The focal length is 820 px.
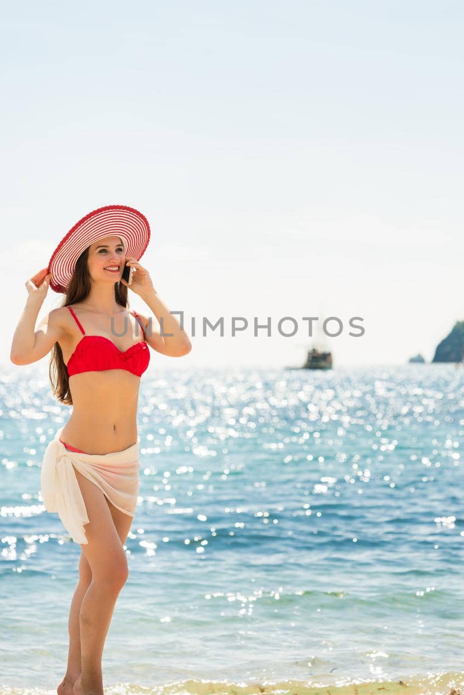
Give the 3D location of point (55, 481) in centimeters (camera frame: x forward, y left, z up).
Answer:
(456, 97, -74)

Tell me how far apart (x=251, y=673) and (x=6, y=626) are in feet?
8.24

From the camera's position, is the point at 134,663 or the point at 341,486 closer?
the point at 134,663

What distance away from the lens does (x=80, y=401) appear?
15.0 feet

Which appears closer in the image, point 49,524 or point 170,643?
point 170,643

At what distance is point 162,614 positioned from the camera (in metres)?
7.88

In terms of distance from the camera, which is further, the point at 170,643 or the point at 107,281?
the point at 170,643

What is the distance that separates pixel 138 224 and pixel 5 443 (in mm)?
28657

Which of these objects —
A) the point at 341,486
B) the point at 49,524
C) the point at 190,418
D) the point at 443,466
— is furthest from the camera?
the point at 190,418

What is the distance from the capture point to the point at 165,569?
32.8ft

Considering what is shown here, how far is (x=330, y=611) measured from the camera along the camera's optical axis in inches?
314

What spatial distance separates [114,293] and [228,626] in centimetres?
391

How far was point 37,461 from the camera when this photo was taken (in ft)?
83.2

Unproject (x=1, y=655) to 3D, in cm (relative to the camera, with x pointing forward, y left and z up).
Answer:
(668, 185, -247)

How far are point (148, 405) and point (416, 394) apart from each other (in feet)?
83.2

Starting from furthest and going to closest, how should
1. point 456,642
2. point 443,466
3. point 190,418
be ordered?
point 190,418
point 443,466
point 456,642

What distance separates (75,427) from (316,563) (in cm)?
650

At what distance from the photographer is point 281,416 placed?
1962 inches

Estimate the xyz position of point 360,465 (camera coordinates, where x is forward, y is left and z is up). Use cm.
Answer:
(2364, -367, -338)

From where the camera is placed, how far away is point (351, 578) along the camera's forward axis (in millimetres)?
9386

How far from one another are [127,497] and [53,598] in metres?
4.41

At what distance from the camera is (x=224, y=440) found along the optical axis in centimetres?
3381

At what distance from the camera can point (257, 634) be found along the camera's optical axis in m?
7.28
